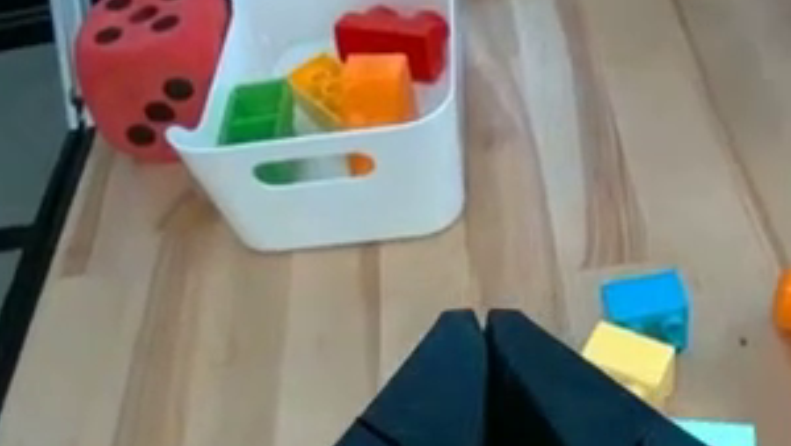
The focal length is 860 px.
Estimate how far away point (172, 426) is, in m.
0.386
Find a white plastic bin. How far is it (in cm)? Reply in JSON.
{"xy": [333, 207], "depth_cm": 41.9}
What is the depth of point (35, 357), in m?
0.428
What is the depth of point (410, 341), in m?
0.395
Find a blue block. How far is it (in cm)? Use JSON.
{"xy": [644, 299], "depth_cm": 34.8}
